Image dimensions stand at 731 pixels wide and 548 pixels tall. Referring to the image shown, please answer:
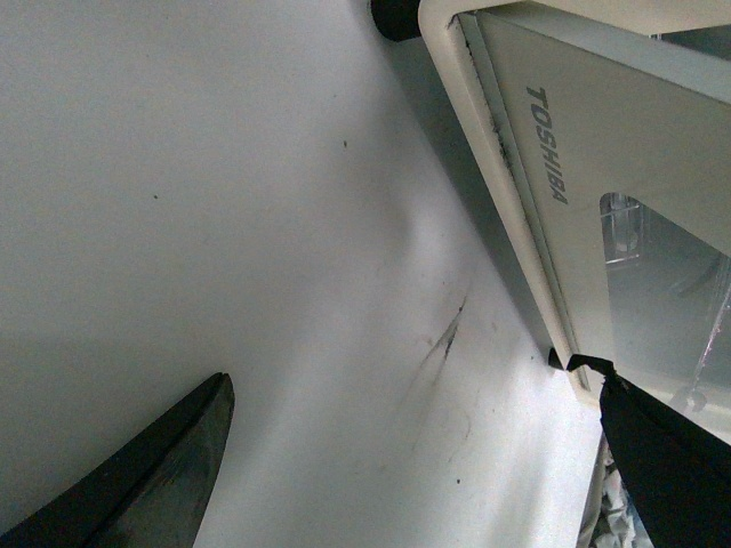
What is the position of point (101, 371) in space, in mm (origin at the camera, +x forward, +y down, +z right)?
(79, 16, -46)

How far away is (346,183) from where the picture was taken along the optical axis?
124 mm

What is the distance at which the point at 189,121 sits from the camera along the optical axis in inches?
3.34

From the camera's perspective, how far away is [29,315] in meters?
0.069

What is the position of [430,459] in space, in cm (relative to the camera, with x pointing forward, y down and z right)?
(19.7, 7.8, 2.8)

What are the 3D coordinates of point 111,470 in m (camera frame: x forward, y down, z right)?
(0.071, 0.030, -0.040)

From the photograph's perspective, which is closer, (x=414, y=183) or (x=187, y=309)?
(x=187, y=309)

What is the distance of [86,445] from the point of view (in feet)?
0.258

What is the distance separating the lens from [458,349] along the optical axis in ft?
0.666

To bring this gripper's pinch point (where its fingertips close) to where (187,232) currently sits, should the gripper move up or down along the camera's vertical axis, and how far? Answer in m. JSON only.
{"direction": "up", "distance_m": 0.031}

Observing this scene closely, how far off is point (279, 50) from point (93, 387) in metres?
0.077

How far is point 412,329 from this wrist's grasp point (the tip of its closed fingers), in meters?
0.065

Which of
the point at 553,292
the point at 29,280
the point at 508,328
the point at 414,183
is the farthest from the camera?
the point at 508,328

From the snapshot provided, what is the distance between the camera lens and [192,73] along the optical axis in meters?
0.084

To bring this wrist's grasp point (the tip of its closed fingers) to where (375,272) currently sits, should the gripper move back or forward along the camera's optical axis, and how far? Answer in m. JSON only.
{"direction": "forward", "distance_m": 0.039}

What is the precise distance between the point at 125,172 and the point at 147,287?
2.1cm

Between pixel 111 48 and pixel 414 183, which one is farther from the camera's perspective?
pixel 414 183

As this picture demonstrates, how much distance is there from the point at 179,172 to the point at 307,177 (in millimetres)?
34

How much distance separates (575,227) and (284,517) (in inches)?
4.86

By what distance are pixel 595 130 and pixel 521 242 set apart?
6.2cm

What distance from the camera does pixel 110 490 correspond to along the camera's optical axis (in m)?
0.067

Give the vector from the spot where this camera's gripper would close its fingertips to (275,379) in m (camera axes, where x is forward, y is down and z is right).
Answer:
(0.012, 0.003, -0.031)

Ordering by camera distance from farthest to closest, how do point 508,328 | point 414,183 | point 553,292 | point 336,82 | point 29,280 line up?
1. point 508,328
2. point 553,292
3. point 414,183
4. point 336,82
5. point 29,280

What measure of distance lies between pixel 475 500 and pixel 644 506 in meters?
0.190

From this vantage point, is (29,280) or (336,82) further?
(336,82)

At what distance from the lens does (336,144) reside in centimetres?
11.8

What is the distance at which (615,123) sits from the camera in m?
0.096
